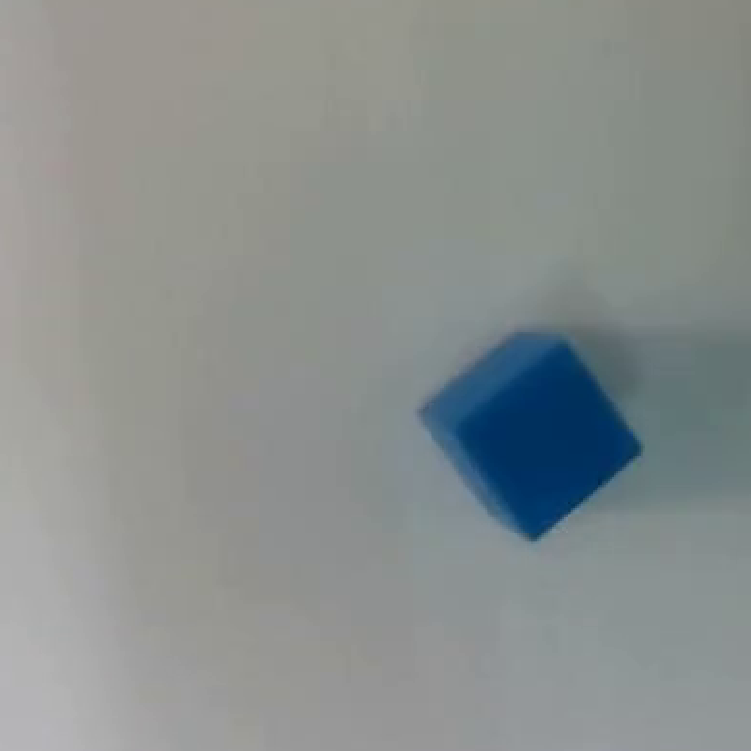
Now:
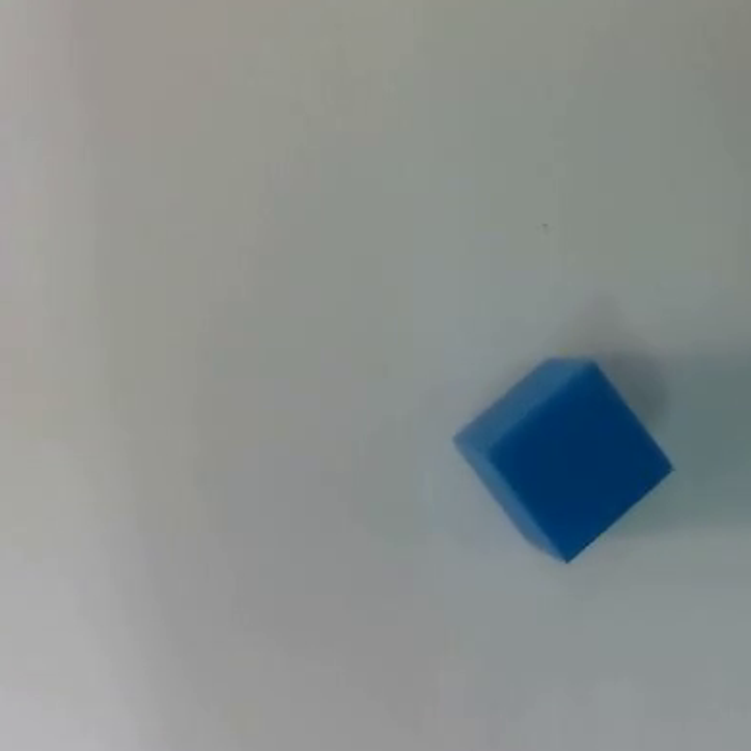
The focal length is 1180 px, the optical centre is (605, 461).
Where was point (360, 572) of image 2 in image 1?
[321, 547]
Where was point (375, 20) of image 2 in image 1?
out of view
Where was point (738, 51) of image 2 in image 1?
[720, 19]
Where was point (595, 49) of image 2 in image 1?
[573, 13]
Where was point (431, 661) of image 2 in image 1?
[393, 638]
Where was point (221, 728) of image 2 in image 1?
[177, 704]
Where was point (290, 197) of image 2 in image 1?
[253, 161]
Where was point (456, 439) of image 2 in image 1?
[421, 412]
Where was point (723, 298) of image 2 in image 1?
[698, 274]
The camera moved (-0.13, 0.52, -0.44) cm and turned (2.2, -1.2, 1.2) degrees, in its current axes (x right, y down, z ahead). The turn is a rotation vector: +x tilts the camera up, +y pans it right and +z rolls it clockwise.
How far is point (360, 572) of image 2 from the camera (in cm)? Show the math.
Match in image 1: (321, 547)
Lens distortion: small
With the camera's turn undone = (321, 547) rotated by (-2.2, 1.2, -1.2) degrees = (348, 598)
Parallax in y = 598 − 572 = 26 px
Pixels from centre = 598 − 461 = 137 px
Depth = (focal length × move down − pixels from centre × move ahead) ÷ parallax = (1180 × 0.52 − 137 × (-0.44)) ÷ 26 = (613.6 − (-60.28)) ÷ 26 = 673.88 ÷ 26 = 25.9 cm
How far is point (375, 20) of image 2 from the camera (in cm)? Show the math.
Match in image 1: out of view, so can't triangulate
Depth ≈ 24.7 cm
